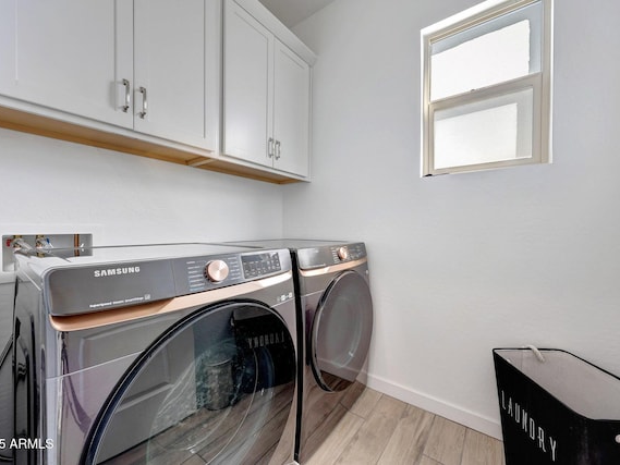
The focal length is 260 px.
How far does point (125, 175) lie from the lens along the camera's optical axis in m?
1.33

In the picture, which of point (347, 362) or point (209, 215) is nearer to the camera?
point (347, 362)

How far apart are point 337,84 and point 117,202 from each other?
1.53m

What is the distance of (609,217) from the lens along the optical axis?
3.23 feet

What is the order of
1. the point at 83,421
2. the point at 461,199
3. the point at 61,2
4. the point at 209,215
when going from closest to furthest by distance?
the point at 83,421 → the point at 61,2 → the point at 461,199 → the point at 209,215

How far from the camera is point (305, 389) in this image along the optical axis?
3.45ft

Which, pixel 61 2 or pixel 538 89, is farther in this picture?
pixel 538 89

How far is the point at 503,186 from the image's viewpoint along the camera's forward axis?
1214 millimetres

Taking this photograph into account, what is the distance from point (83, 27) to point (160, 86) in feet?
0.84

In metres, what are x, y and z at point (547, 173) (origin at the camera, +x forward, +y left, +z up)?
(1.10, -1.09, 0.27)

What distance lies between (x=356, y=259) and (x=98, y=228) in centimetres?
128

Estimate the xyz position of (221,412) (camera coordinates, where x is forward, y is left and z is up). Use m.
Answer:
(0.85, 0.28, -0.59)

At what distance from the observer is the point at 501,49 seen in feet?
4.37

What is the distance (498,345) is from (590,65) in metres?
1.31

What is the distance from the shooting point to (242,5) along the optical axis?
54.0 inches

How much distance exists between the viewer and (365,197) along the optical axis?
5.48 ft

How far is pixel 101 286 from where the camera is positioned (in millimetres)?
551

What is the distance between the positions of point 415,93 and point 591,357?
1.54m

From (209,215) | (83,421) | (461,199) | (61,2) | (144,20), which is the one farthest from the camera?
(209,215)

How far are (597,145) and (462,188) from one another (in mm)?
518

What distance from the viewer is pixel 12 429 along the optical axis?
0.89 m

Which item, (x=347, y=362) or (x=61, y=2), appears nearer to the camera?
(x=61, y=2)

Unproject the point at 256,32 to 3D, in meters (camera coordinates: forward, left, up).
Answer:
(1.47, 0.30, 1.13)
